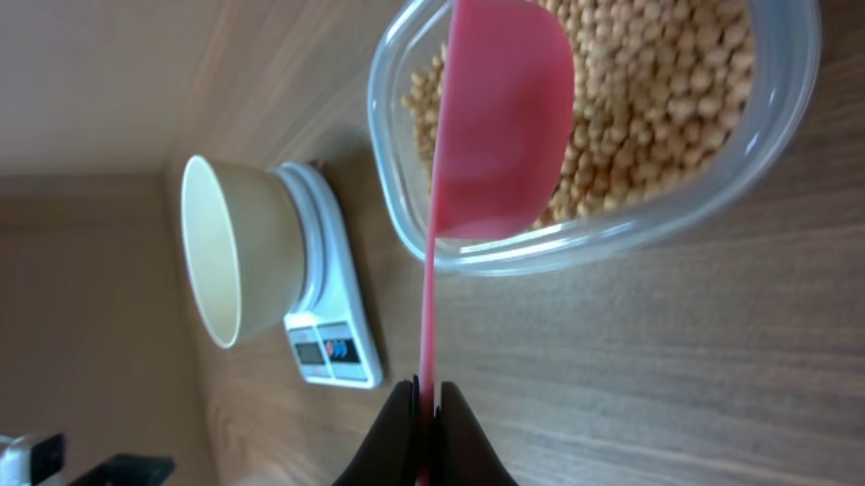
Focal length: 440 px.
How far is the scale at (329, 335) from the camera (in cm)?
41.1
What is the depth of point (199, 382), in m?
1.04
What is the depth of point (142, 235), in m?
1.03
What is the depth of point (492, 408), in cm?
28.4
